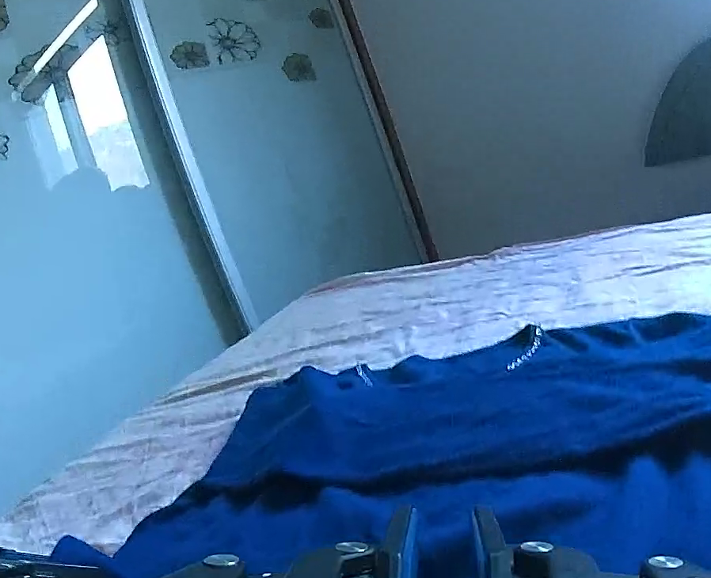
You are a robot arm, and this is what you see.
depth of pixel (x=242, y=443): 0.503 meters
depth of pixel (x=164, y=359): 1.175 meters
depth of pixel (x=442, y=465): 0.346 meters
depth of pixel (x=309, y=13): 1.664 meters
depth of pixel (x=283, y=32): 1.565 meters
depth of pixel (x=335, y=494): 0.366 meters
